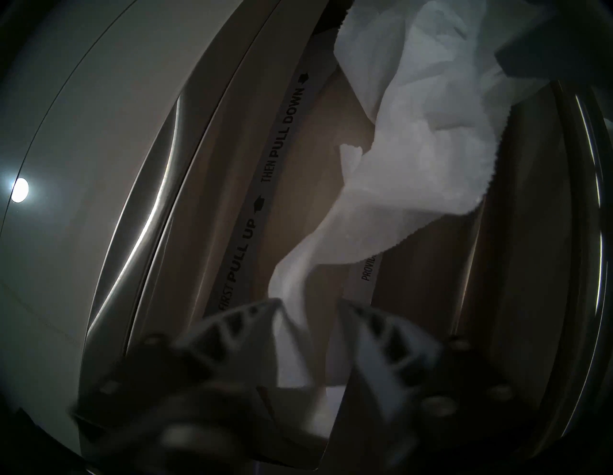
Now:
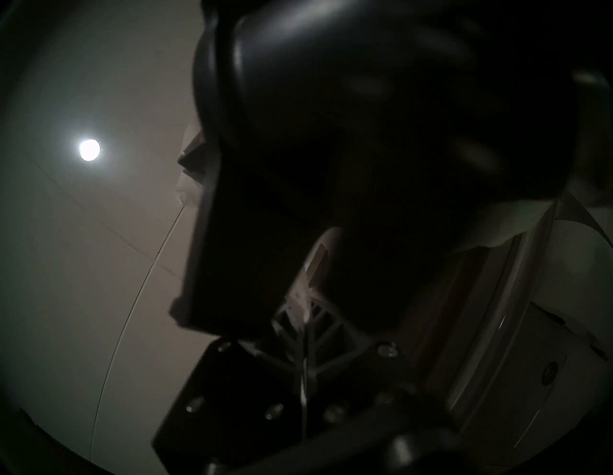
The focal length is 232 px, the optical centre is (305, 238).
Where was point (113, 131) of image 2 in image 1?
out of view
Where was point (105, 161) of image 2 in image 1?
out of view
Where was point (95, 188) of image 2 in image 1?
out of view
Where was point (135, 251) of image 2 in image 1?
out of view
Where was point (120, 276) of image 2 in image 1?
out of view
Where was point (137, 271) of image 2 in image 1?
out of view
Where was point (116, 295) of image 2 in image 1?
out of view
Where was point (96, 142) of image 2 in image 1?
out of view
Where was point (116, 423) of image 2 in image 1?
out of view
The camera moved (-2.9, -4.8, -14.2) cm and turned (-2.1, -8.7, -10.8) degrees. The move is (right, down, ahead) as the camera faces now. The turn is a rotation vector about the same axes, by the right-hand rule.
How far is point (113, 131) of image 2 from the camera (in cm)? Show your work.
Match in image 1: out of view, so can't triangulate
Depth by eye: about 29.6 cm
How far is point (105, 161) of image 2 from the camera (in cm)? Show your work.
Match in image 1: out of view, so can't triangulate
Depth by eye: about 29.1 cm
